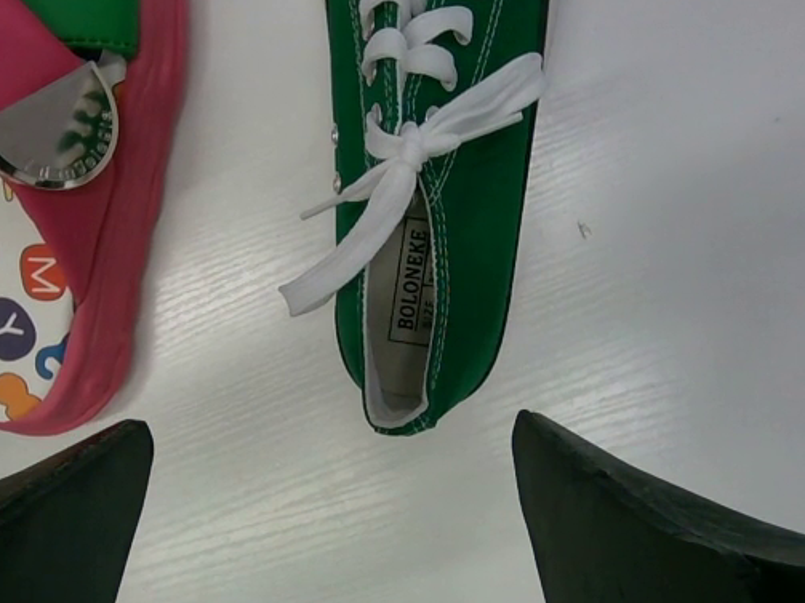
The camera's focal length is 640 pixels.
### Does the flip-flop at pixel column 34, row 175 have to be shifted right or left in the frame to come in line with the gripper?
Right

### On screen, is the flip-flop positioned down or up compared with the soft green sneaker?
Down

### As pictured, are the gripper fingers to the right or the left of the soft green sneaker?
Left

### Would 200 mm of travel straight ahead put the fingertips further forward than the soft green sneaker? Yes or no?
Yes

